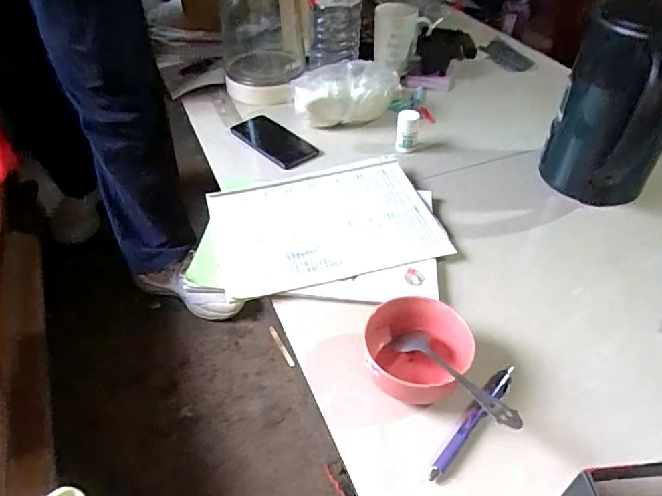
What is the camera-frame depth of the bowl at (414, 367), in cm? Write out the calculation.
Edge pixels: (364, 350), (476, 350)
Real size across the line of sight ≈ 10.9 cm
Size in the image = 476 − 364 = 112 px
Focal length ≈ 480 px
Distance from the camera = focal length × real size ÷ size in the image = 480 × 10.9 ÷ 112 = 46.7 cm
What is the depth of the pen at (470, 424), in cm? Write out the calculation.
Edge pixels: (514, 366), (428, 479)
Real size across the line of sight ≈ 12.8 cm
Size in the image = √((514 − 428)² + (479 − 366)²) = 142 px
Distance from the camera = focal length × real size ÷ size in the image = 480 × 12.8 ÷ 142 = 43.3 cm
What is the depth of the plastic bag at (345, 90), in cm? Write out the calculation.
Edge pixels: (292, 100), (400, 86)
Real size across the line of sight ≈ 18.7 cm
Size in the image = √((400 − 292)² + (100 − 86)²) = 109 px
Distance from the camera = focal length × real size ÷ size in the image = 480 × 18.7 ÷ 109 = 82.3 cm
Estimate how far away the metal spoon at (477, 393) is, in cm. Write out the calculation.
Edge pixels: (399, 335), (522, 422)
Real size across the line of sight ≈ 13.1 cm
Size in the image = √((522 − 399)² + (422 − 335)²) = 151 px
Distance from the camera = focal length × real size ÷ size in the image = 480 × 13.1 ÷ 151 = 41.6 cm
